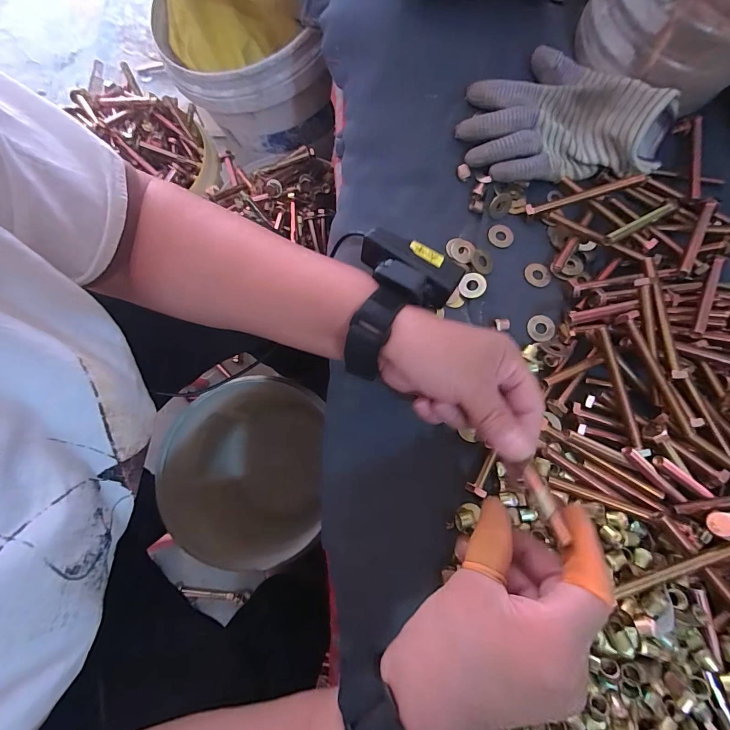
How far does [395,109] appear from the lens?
36.9cm

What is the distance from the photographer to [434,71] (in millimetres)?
365

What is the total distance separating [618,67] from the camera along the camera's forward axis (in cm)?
34.5

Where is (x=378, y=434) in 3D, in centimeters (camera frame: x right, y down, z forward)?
(1.1, 5.7, 30.3)

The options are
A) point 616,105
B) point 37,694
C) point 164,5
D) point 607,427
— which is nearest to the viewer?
point 37,694

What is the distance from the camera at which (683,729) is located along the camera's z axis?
0.252 m

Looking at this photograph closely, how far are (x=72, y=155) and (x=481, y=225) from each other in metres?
0.325

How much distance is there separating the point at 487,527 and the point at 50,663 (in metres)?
0.260

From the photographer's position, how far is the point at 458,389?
0.227 m

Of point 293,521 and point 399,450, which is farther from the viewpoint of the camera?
point 293,521

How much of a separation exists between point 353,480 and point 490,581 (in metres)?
0.128

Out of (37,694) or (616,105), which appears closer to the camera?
(37,694)

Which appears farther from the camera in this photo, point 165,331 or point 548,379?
point 165,331

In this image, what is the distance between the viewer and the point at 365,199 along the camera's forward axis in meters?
0.365

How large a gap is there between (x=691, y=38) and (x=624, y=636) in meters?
0.476

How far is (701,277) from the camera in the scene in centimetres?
33.6

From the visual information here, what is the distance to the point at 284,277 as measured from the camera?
25.2 centimetres

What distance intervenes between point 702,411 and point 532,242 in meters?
0.201

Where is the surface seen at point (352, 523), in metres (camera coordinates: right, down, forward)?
(-0.010, 0.122, 0.287)

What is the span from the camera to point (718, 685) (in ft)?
0.844

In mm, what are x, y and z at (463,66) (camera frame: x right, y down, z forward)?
(98, -298, 364)

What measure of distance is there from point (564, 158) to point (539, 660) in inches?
16.11

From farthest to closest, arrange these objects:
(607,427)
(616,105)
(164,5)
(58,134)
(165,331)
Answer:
(164,5) > (165,331) > (616,105) > (607,427) > (58,134)
